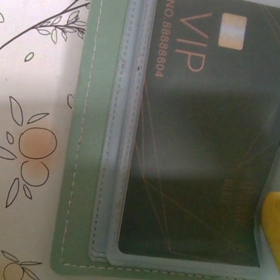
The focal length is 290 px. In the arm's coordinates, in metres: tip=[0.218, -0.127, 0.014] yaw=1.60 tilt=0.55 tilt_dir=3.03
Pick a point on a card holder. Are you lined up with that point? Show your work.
Card holder: pixel (82, 147)
Spot straight below the gripper: (116, 208)
Offset right in the image ≈ -0.010 m
Offset up in the image ≈ 0.020 m
Image right, in the arm's axes = (cos(yaw), sin(yaw)) = (cos(1.60), sin(1.60)) = (-0.029, 1.000)
Image up, in the arm's axes = (-sin(yaw), cos(yaw)) = (-1.000, -0.029)
Move = offset right * image right + offset up * image up = -0.010 * (-0.029, 1.000) + 0.020 * (-1.000, -0.029) = (-0.020, -0.011) m
Goal = tip + move = (0.218, -0.127) + (-0.020, -0.011) = (0.198, -0.138) m
Distance to move = sqrt((-0.020)^2 + (-0.011)^2) = 0.023 m
Lined up (within 0.02 m)? 0.023 >= 0.02, so no
